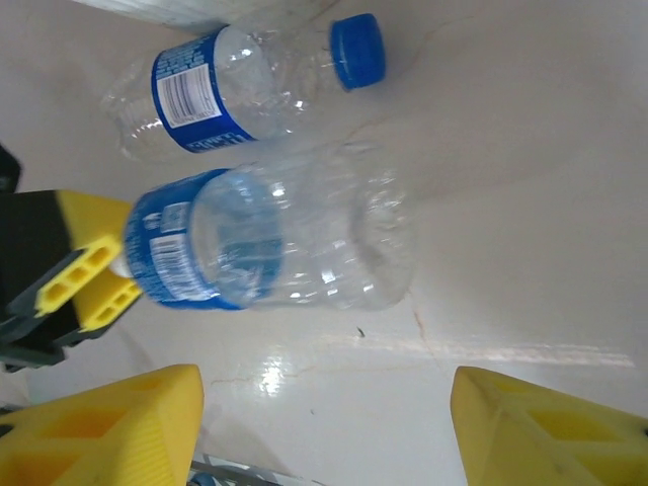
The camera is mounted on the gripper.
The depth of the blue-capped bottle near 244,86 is 18.4 centimeters.
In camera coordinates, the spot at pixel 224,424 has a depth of 30.0 centimeters.
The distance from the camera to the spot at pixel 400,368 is 22.5 centimeters.
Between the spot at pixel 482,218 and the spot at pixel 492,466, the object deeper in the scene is the spot at pixel 482,218.
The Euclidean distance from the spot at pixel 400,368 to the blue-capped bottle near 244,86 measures 16.9 centimeters.
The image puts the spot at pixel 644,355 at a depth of 17.0 centimeters.
